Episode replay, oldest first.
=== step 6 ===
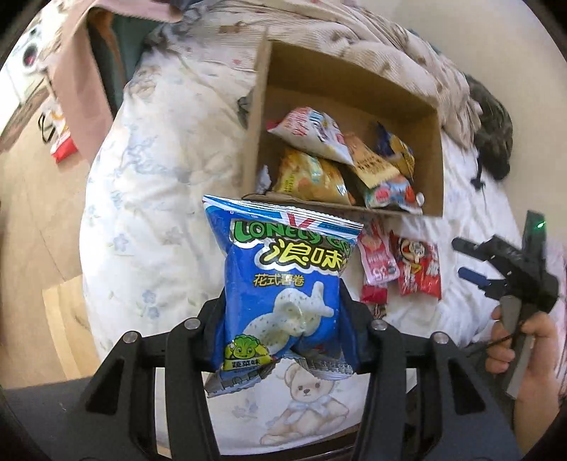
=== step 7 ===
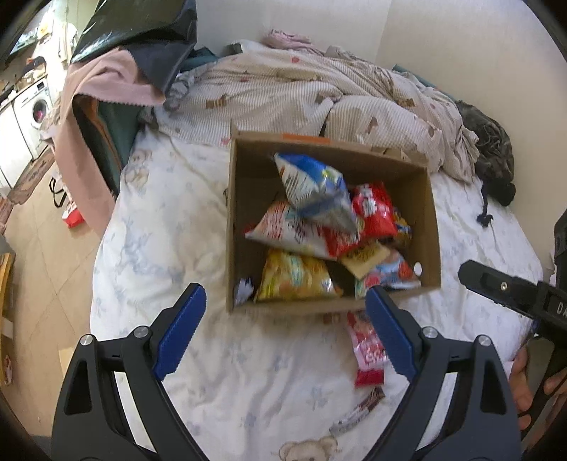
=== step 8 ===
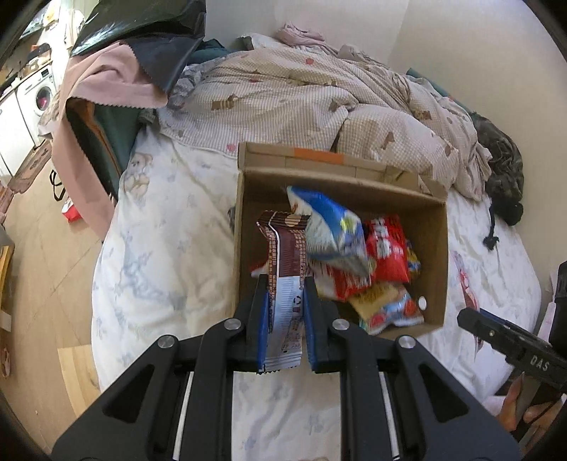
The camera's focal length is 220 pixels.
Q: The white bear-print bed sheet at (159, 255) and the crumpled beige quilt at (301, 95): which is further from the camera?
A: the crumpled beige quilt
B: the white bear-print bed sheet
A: A
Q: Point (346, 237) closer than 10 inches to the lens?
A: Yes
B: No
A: A
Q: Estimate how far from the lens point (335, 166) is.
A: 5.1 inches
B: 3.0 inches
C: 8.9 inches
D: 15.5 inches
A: D
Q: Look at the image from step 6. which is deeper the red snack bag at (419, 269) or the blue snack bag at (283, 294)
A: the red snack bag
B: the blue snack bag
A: A
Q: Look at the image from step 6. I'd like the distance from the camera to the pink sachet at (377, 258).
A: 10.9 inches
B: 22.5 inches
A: A
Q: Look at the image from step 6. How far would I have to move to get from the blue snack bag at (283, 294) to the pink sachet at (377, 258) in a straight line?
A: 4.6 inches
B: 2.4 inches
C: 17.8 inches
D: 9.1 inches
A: D
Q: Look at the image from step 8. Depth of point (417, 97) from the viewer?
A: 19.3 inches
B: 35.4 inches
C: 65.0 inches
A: A
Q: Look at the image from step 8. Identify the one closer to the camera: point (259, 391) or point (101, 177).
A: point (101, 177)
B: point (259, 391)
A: B
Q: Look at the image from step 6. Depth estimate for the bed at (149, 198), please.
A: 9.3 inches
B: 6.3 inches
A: A
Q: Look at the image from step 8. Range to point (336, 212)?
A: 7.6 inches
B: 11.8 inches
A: A
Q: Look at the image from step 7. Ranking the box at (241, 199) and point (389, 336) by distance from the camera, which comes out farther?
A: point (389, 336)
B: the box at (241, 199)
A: B
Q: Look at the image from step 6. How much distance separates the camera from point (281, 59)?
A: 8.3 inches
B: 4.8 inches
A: A
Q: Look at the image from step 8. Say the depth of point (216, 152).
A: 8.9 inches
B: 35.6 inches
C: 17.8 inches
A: C
